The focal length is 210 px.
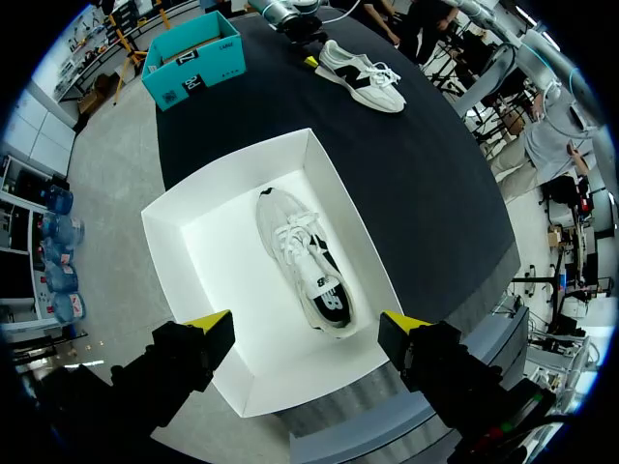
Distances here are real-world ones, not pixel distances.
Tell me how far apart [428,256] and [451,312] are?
0.587 feet

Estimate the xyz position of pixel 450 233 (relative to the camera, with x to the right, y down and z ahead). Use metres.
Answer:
(0.375, -0.008, 0.444)

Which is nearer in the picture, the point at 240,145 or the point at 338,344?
the point at 338,344

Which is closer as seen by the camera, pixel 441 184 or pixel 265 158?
pixel 265 158

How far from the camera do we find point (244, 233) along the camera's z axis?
39.5 centimetres

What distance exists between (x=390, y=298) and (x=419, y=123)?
0.525 meters

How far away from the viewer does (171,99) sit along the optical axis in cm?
39.6

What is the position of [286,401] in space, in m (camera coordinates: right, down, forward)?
(-0.033, 0.259, 0.243)

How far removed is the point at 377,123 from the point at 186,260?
0.563 metres

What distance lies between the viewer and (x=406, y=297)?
0.412 meters

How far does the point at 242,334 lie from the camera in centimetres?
36.8

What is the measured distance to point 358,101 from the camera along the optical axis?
0.453 m

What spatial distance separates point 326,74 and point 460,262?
65.6 cm

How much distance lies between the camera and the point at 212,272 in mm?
379

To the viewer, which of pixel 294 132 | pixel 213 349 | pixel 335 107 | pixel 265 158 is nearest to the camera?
pixel 213 349

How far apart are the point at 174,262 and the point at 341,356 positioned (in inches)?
13.48

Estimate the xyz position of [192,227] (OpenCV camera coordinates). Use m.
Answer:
(-0.243, -0.019, 0.385)

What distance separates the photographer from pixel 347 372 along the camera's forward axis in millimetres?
267

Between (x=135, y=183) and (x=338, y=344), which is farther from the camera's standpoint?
(x=135, y=183)

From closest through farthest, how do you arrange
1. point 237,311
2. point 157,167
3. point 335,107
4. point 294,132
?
1. point 294,132
2. point 237,311
3. point 335,107
4. point 157,167

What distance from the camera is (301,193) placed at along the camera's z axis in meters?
0.416

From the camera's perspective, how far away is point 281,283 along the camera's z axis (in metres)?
0.390

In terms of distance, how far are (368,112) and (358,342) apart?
0.559 meters
